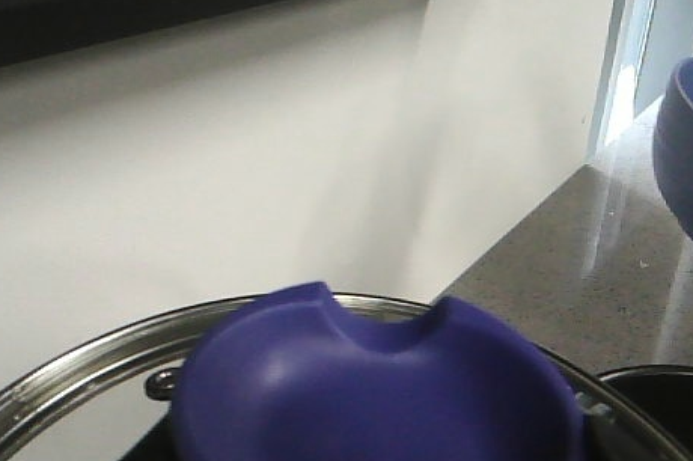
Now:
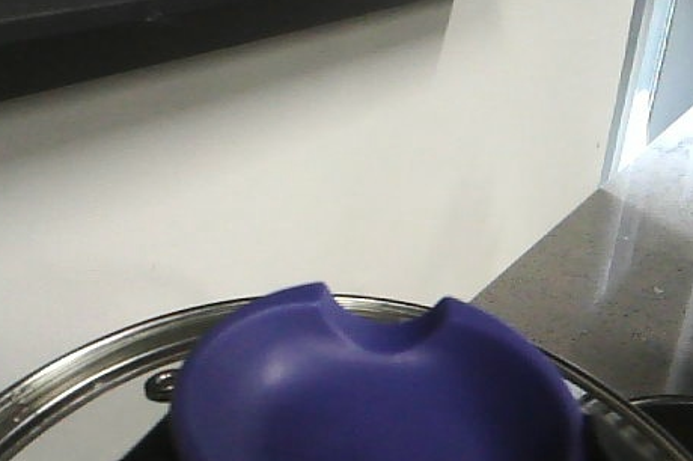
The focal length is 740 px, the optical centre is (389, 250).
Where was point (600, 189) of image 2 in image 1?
[585, 165]
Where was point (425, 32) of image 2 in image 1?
[405, 5]
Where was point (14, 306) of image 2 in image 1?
out of view
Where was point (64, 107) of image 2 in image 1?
[35, 84]
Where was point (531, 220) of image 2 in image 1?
[516, 197]
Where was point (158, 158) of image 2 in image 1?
[135, 137]
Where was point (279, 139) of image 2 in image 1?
[259, 116]
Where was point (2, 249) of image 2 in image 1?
out of view
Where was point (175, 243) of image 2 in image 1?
[155, 223]
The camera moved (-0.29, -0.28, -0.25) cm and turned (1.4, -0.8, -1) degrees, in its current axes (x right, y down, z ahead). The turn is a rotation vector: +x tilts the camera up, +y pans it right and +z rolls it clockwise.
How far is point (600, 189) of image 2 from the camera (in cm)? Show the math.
In image 1: (585, 165)
Lens distortion: small
Corrected for the turn = (585, 165) rotated by (-1.4, 0.8, 1) degrees = (597, 187)
Shift in x = 597 - 600 = -3 px, too small to triangulate
Depth ≈ 90.9 cm
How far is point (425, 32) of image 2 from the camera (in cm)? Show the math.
In image 1: (405, 5)
Lens distortion: small
Corrected for the turn = (405, 5) rotated by (-1.4, 0.8, 1) degrees = (419, 25)
Shift in y = 25 - 32 = -7 px, too small to triangulate
Depth ≈ 47.5 cm
